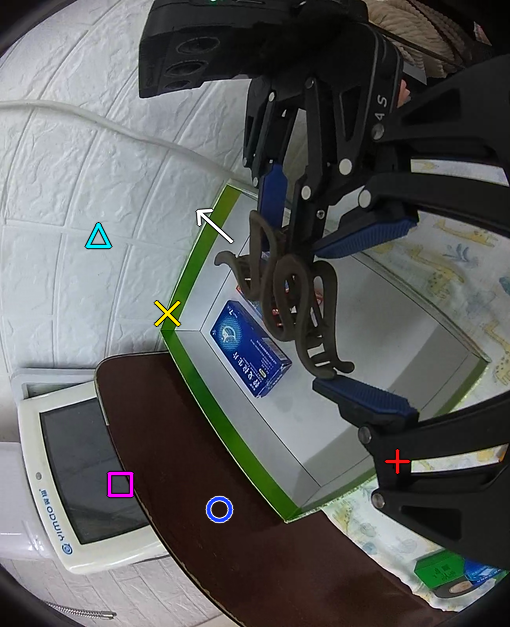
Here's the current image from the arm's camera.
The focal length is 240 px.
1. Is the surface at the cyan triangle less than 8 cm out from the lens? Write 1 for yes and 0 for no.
0
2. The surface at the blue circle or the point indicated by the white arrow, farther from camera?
the point indicated by the white arrow
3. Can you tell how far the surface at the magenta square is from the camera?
16.0 cm
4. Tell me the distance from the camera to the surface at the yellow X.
29.2 cm
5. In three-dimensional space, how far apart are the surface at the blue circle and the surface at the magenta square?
10.1 cm
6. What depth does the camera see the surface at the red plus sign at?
5.3 cm
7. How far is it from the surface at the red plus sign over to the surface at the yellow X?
28.9 cm
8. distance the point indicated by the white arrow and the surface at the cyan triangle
11.1 cm
